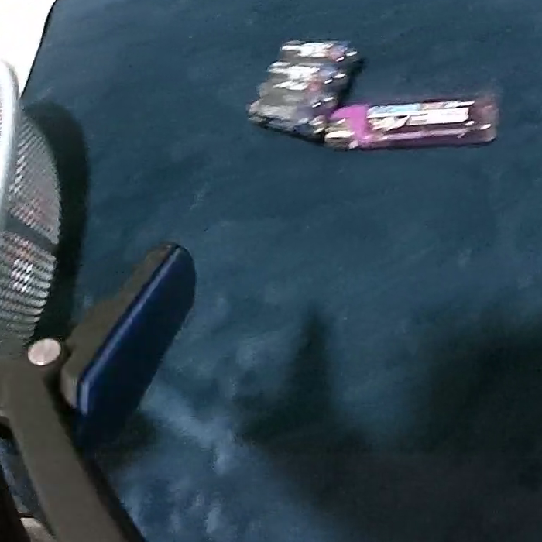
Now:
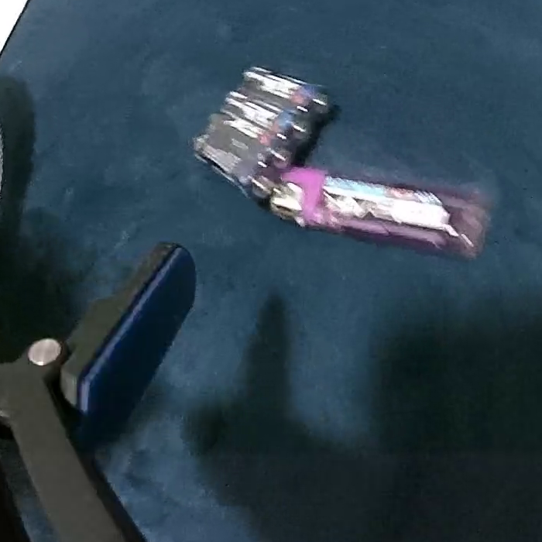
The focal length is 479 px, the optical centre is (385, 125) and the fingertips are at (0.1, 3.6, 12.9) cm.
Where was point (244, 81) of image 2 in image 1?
[282, 54]
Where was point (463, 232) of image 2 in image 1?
[482, 122]
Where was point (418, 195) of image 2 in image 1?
[443, 103]
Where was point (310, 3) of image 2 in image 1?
out of view
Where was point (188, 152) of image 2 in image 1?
[244, 118]
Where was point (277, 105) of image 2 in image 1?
[317, 62]
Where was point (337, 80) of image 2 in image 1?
[359, 38]
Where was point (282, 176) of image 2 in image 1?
[331, 116]
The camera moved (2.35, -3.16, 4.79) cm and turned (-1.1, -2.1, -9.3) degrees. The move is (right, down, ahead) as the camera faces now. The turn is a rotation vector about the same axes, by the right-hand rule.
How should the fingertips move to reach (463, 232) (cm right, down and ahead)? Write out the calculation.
Same point in image 1: (482, 122)
Lens distortion: small
Corrected for the turn = (482, 122) rotated by (1.1, 2.1, 9.3) degrees = (500, 130)
Disparity in y = 130 − 232 = -102 px
Pixels from centre = 130 − 125 = 5 px
Depth = (focal length × move down − pixels from centre × move ahead) / disparity = (479 × (-3.16) − 5 × 4.79) / (-102) = (-1513.64 − 23.95) / (-102) = -1537.59 / (-102) = 15.1 cm
Right of the camera ≈ 2.5 cm
Down from the camera ≈ 3.5 cm
Offset = (right, down, depth) − fingertips = (2.5, 3.5, 15.1) − (0.1, 3.6, 12.9) = (2.4, -0.1, 2.2) cm
Is that point where the fingertips would close? no
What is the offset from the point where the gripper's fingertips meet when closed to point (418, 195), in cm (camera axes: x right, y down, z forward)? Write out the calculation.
Same point in image 1: (443, 103)
Lens distortion: small
Corrected for the turn = (443, 103) rotated by (1.1, 2.1, 9.3) degrees = (464, 105)
Disparity in y = 105 − 195 = -90 px
Pixels from centre = 105 − 125 = -20 px
Depth = (focal length × move down − pixels from centre × move ahead) / disparity = (479 × (-3.16) − (-20) × 4.79) / (-90) = (-1513.64 − (-95.8)) / (-90) = -1417.84 / (-90) = 15.8 cm
Right of the camera = (x − centre x) × depth / focal length = (418 − 385) × 15.8 / 479 = 1.1 cm
Down from the camera = (y − centre y) × depth / focal length = (195 − 125) × 15.8 / 479 = 2.3 cm
Offset = (right, down, depth) − fingertips = (1.1, 2.3, 15.8) − (0.1, 3.6, 12.9) = (1.0, -1.3, 2.9) cm
Is that point where the fingertips would close? no
